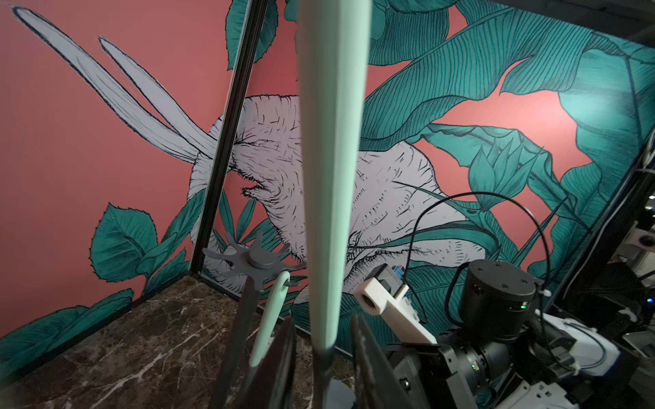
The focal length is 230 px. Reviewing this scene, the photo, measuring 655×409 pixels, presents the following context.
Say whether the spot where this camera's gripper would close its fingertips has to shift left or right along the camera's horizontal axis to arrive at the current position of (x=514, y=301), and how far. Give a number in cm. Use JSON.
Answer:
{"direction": "right", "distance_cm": 18.7}

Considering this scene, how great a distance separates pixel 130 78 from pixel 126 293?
1.639ft

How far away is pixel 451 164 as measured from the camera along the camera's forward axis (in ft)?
1.987

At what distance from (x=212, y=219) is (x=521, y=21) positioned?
99.0 centimetres

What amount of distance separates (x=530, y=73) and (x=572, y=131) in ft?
0.538

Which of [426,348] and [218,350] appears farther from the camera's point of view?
[218,350]

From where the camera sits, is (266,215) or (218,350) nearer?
(218,350)

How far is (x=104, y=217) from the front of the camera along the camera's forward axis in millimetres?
487

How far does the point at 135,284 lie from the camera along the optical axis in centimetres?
62.0

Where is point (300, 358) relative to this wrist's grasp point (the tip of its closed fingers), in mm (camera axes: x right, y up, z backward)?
(-58, -356, -528)

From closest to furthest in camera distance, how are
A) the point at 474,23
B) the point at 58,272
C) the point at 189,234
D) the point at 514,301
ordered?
the point at 514,301 < the point at 58,272 < the point at 474,23 < the point at 189,234

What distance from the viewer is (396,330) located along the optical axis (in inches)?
10.17

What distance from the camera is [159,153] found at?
0.557 m

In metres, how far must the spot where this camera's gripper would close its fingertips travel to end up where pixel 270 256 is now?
0.149

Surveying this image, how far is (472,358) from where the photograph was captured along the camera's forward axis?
0.780ft

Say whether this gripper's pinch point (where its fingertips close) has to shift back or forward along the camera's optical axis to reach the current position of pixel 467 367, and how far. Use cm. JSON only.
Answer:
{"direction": "forward", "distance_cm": 13.5}

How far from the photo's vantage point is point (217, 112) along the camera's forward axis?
688 mm

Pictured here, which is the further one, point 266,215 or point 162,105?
point 266,215

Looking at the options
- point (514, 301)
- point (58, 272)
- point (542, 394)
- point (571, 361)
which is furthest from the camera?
point (58, 272)

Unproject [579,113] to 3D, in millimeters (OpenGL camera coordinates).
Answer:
(598, 184, -531)

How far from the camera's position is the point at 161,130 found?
21.42 inches

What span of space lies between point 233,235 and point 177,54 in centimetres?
50.9

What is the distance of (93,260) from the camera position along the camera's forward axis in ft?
1.623

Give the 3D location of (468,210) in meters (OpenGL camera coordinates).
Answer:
(0.395, -0.031, -0.615)

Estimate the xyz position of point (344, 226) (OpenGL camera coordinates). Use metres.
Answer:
(0.006, -0.007, -0.059)

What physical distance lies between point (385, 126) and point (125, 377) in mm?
779

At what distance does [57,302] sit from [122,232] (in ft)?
0.511
